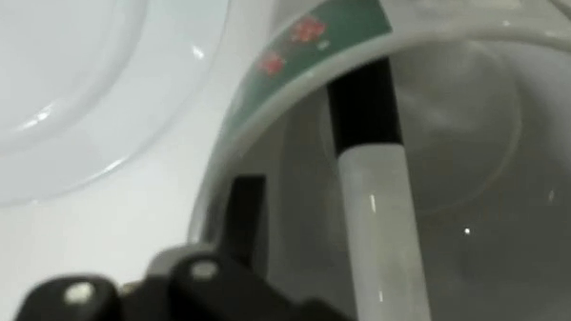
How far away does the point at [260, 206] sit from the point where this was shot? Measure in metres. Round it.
0.14m
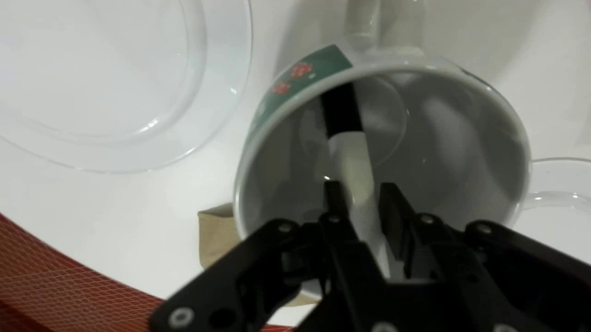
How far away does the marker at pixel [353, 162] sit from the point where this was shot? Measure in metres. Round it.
0.16m
